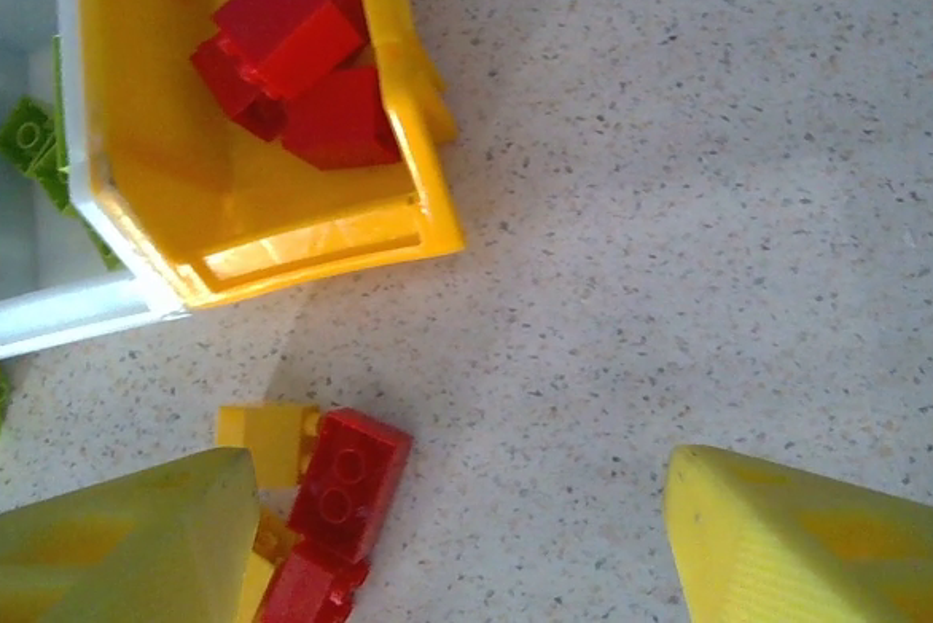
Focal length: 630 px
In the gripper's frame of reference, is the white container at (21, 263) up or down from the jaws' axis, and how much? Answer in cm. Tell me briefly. Move the gripper 7.2 cm down.
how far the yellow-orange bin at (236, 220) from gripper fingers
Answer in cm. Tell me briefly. 22.1 cm from the fingertips.
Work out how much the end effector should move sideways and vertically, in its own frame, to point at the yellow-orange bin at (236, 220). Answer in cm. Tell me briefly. Go 10.0 cm to the left and 4.3 cm down.
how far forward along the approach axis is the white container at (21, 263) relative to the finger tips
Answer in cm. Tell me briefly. I'd say 20.5 cm.
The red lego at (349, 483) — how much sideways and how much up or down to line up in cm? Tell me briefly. Approximately 4.0 cm to the left and 11.4 cm down.
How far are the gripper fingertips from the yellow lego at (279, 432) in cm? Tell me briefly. Roughly 17.5 cm.
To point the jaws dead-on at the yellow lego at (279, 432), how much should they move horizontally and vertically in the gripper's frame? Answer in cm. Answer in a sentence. The gripper should go 7.0 cm to the left and 10.5 cm down.
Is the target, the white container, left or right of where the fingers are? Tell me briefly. left
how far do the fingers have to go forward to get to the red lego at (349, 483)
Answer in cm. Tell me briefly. The red lego at (349, 483): 10.5 cm.
